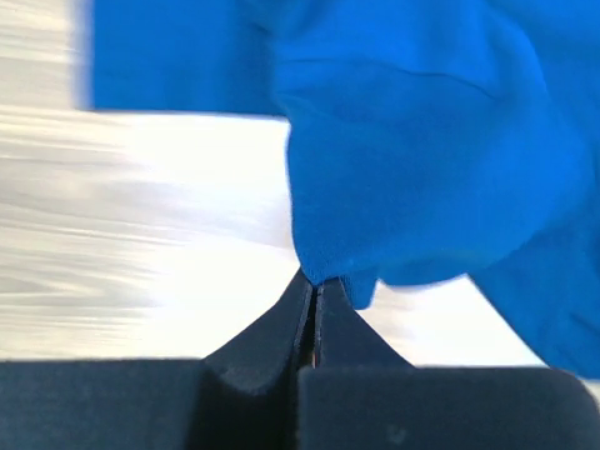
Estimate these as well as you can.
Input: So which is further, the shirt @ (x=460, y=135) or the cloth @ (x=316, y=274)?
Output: the shirt
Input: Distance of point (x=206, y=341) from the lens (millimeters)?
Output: 346 millimeters
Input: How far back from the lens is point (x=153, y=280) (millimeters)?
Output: 346 millimeters
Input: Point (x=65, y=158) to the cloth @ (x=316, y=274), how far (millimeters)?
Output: 270 millimeters
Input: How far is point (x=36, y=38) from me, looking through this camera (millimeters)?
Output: 337 millimeters
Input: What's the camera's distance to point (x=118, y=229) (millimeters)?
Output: 344 millimeters
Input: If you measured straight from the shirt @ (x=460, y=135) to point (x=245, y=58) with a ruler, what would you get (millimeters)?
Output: 149 millimeters
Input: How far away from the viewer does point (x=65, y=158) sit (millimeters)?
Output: 343 millimeters
